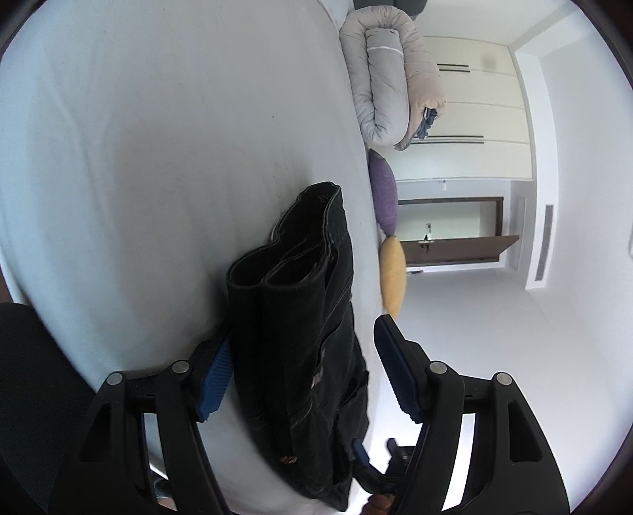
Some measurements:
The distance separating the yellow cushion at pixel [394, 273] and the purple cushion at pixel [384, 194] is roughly 43 cm.
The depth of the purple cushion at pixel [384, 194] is 127 cm.
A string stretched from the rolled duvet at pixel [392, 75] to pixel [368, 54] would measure 17 cm.
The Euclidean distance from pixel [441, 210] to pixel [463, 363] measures 220 cm.
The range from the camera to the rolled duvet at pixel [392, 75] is 83 cm.
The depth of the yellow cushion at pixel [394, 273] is 123 cm.
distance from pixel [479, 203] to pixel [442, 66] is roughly 200 cm
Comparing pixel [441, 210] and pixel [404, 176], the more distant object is pixel [441, 210].
